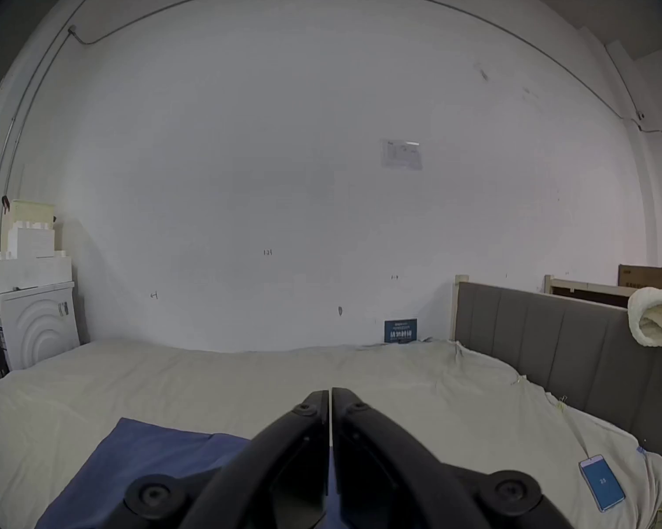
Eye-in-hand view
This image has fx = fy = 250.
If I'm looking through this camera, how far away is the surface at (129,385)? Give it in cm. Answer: 60.5 centimetres
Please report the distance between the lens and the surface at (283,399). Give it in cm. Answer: 65.6 centimetres
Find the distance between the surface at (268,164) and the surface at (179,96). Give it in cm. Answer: 75.7 centimetres
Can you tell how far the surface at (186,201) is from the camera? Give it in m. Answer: 1.091 metres
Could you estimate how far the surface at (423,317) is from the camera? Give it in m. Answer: 1.209 metres
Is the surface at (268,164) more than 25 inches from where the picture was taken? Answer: Yes
